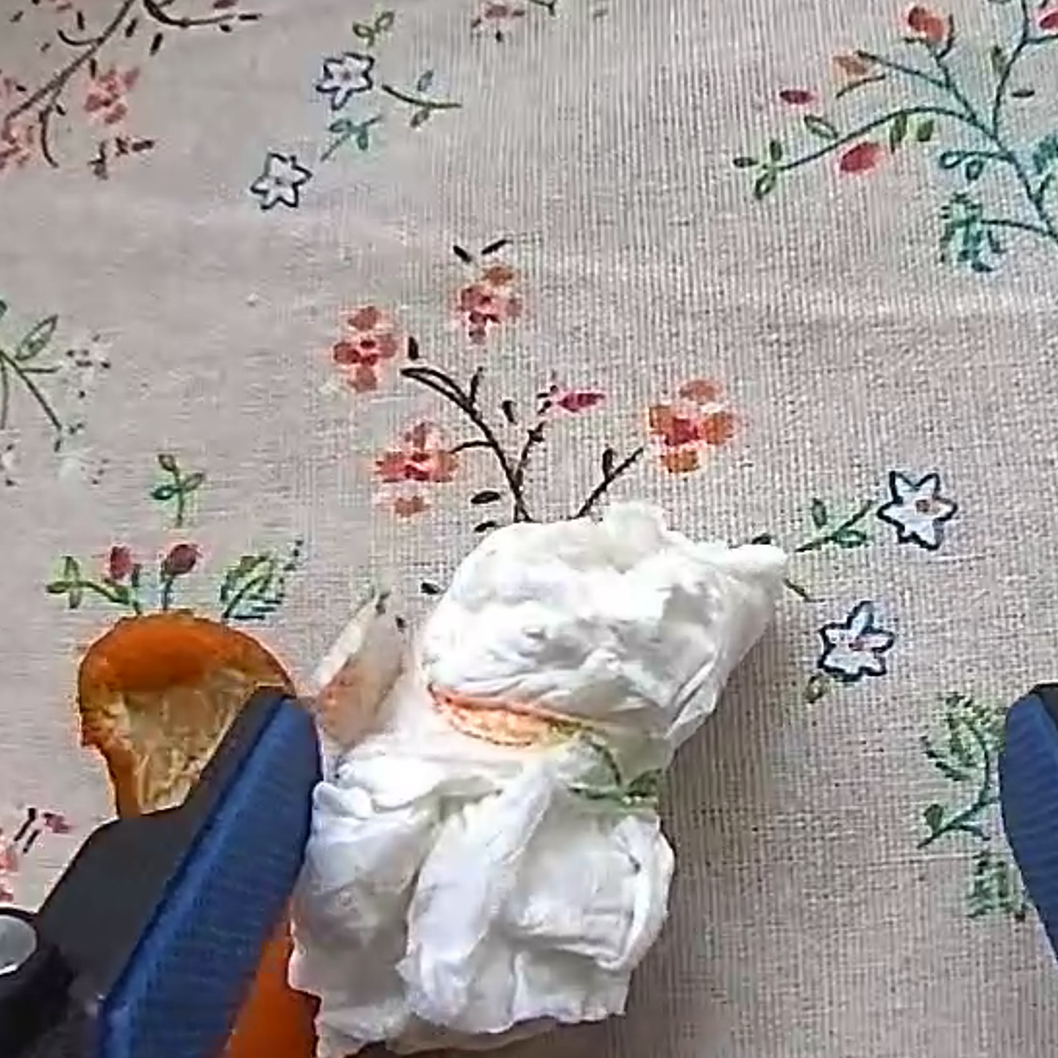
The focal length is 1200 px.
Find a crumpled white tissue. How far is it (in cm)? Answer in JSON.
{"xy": [531, 791], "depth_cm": 10.8}
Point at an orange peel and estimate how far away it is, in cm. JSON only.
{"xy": [173, 704], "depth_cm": 13.5}
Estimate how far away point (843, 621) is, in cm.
13.9
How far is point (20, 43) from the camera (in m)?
0.18
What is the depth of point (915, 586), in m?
0.14
